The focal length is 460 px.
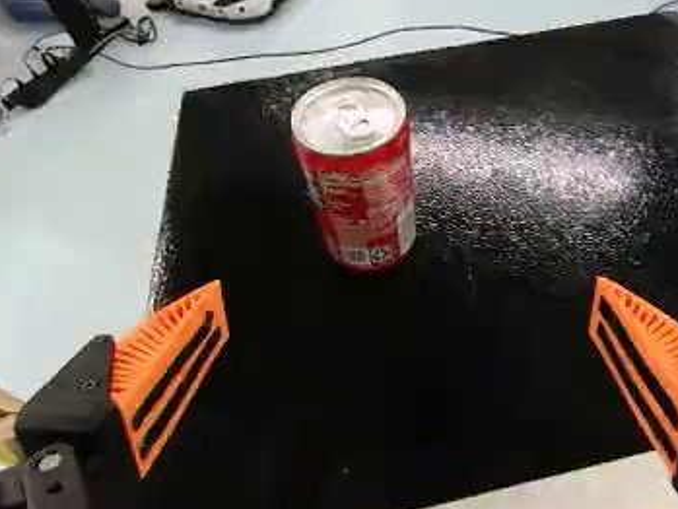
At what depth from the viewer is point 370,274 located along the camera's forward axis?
0.290m

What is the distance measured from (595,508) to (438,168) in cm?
21.5

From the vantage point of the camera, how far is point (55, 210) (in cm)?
149.6

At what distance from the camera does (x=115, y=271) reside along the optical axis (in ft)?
4.399

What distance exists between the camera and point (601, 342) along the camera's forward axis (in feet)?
0.545

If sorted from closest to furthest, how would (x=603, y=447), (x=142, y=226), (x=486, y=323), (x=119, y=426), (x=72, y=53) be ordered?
(x=119, y=426) < (x=603, y=447) < (x=486, y=323) < (x=142, y=226) < (x=72, y=53)

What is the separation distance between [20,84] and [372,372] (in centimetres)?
206.9

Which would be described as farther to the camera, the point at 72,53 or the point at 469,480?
the point at 72,53

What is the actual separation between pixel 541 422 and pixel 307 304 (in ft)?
0.462

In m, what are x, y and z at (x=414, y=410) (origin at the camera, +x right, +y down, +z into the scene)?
(0.040, 0.078, 0.244)

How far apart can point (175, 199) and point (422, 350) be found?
0.676ft

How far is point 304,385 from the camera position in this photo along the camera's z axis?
262 millimetres

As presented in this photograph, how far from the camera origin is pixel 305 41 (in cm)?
181.6

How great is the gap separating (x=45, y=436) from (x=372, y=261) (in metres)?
0.187

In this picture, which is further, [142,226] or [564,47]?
[142,226]

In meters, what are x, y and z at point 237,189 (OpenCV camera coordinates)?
(-0.071, -0.048, 0.345)

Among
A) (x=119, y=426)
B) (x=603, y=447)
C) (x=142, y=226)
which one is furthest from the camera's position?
(x=142, y=226)

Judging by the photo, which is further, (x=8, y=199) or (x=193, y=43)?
(x=193, y=43)

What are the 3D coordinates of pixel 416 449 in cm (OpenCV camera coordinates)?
(3.9, 9.3, 23.4)

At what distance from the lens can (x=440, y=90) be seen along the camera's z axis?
37.2cm

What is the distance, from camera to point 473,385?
0.245 meters

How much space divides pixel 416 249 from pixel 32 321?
1.296 meters

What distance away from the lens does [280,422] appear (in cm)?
25.4
